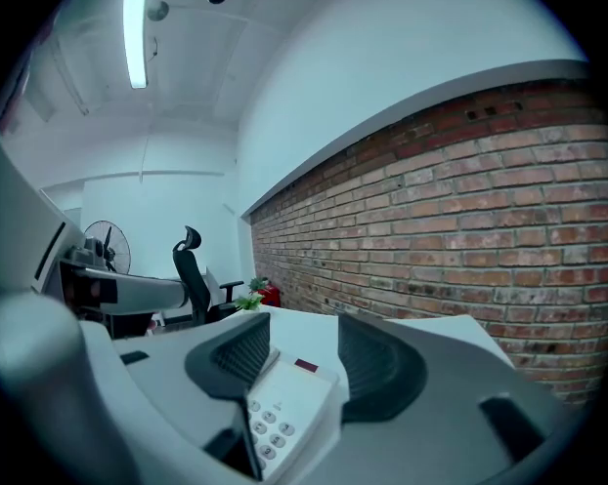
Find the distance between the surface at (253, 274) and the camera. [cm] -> About 207.1 centimeters
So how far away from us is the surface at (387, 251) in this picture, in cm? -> About 54.9 centimeters
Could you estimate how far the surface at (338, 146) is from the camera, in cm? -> About 59.7 centimeters
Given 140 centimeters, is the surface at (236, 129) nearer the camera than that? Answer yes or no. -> No
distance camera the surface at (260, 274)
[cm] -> About 186.4 centimeters
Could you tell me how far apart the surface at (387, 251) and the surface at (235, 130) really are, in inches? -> About 114.1 inches
